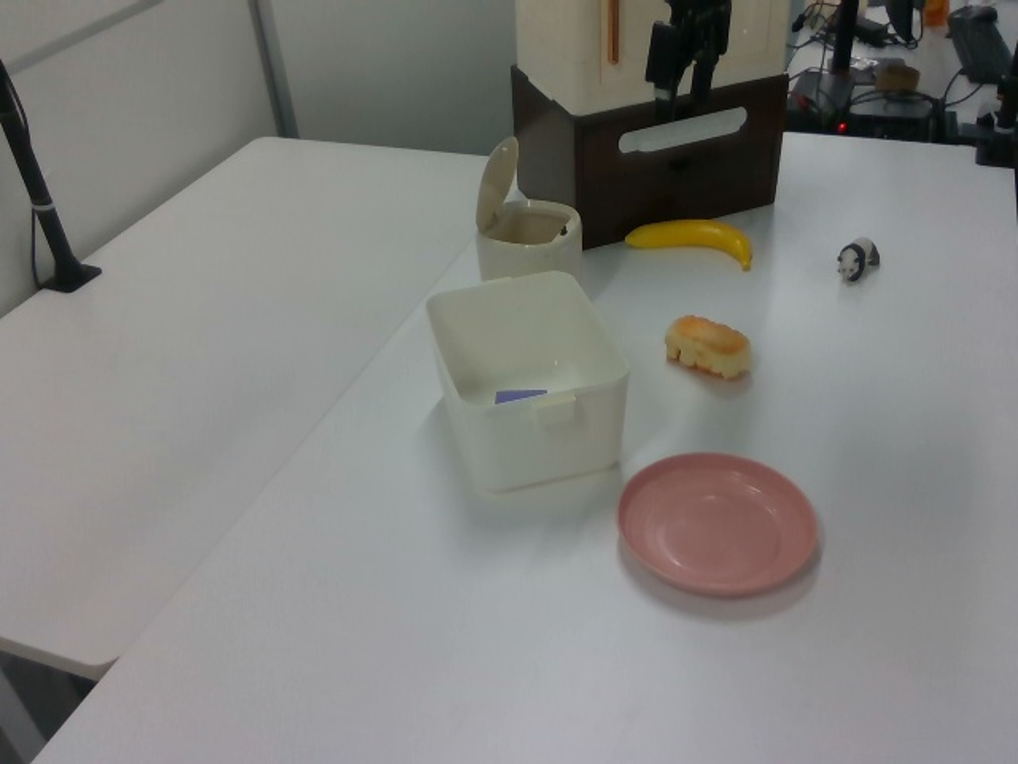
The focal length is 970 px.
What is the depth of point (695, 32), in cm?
101.8
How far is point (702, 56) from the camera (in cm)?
109.5
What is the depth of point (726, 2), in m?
1.00
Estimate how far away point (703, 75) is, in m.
1.10
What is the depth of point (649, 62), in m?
1.01
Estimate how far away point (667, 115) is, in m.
1.05
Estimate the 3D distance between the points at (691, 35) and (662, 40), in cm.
4.6
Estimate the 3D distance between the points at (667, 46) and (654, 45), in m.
0.01
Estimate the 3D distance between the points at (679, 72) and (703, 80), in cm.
9.3
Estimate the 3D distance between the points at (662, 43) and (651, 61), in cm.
2.1
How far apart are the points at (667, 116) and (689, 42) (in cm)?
7.9
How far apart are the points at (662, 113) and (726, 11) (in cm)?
14.2
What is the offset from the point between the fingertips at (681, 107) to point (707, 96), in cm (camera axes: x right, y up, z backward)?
3.3, 1.9, -2.3
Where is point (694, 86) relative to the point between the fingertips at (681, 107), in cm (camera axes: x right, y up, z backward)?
1.9, 3.1, -2.6
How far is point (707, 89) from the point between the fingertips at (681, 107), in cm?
4.6
